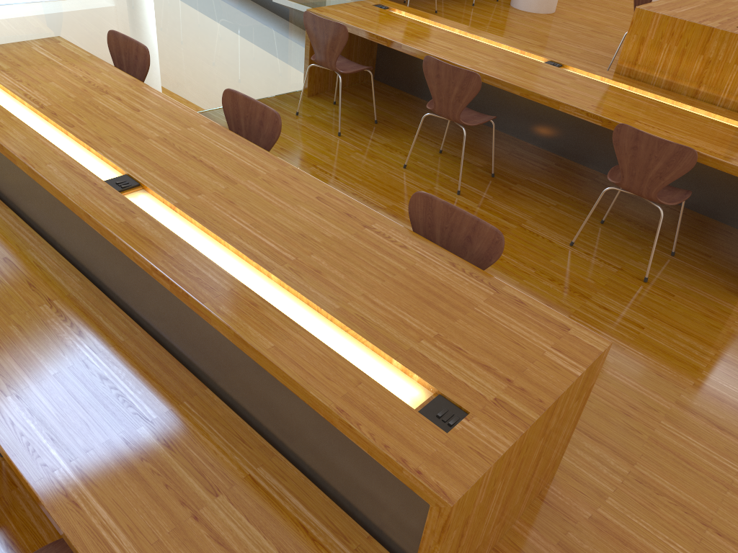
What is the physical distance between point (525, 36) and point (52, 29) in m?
3.54

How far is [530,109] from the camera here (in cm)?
429

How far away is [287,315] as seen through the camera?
5.82ft

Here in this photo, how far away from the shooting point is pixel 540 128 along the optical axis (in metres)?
4.30

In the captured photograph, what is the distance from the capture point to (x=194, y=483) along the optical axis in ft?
5.40

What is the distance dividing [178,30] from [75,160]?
1.89 metres

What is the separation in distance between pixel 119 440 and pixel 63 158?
114cm

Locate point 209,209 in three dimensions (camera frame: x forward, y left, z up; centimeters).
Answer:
(213, 53, 22)

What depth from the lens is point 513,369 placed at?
5.43ft

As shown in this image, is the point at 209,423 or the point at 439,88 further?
the point at 439,88

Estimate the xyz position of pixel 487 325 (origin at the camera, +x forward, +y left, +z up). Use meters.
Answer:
(1.79, -0.33, -0.14)

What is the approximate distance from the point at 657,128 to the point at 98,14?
119 inches

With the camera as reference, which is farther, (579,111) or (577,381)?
(579,111)

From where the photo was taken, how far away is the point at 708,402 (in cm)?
250

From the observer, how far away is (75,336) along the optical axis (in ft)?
6.67

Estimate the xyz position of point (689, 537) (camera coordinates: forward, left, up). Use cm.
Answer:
(200, -100, -82)

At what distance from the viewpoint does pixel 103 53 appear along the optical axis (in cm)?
363

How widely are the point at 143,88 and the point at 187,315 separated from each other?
5.04 ft

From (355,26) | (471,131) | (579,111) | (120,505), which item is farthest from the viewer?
(471,131)

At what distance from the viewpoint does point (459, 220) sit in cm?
214

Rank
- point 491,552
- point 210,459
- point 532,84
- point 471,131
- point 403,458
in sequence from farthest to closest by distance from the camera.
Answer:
point 471,131, point 532,84, point 491,552, point 210,459, point 403,458

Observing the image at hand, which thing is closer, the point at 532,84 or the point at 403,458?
the point at 403,458

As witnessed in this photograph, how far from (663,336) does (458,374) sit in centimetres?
160
